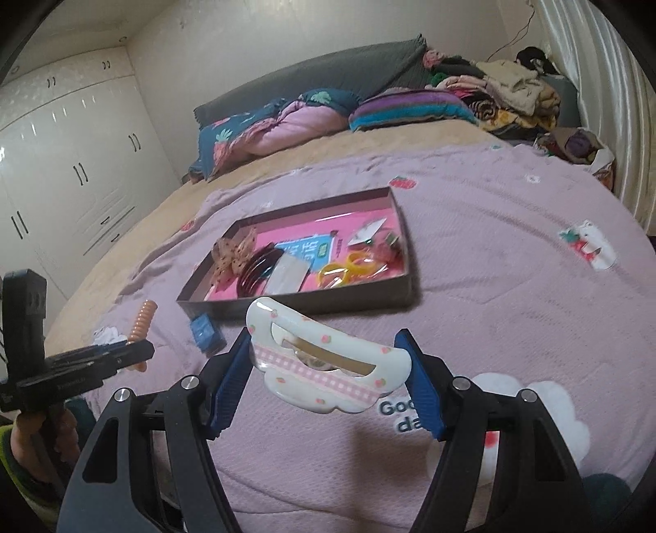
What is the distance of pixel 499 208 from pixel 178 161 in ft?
10.177

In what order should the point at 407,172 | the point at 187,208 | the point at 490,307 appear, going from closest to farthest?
the point at 490,307, the point at 407,172, the point at 187,208

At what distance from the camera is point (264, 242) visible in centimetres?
44.0

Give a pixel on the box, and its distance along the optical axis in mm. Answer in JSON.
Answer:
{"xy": [312, 306], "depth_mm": 258}

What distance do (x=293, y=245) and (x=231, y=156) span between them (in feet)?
3.843

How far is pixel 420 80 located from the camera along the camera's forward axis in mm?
1446

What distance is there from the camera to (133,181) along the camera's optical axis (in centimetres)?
192.5

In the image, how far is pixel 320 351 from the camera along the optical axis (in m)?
0.097

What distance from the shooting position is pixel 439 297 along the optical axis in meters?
0.232

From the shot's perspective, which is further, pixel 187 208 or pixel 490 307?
pixel 187 208

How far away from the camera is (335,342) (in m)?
0.097

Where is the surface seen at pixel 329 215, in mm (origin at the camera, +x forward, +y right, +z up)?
(435, 6, 96)

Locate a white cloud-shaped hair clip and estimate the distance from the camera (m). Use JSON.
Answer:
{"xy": [328, 361], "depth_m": 0.096}

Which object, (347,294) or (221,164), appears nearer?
(347,294)

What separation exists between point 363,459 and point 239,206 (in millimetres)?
624

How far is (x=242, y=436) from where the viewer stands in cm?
17.9

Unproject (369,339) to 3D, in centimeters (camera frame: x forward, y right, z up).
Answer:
(22.6, 4.0, -6.5)

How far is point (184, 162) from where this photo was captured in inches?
94.34

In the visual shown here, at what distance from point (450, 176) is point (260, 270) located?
0.393m
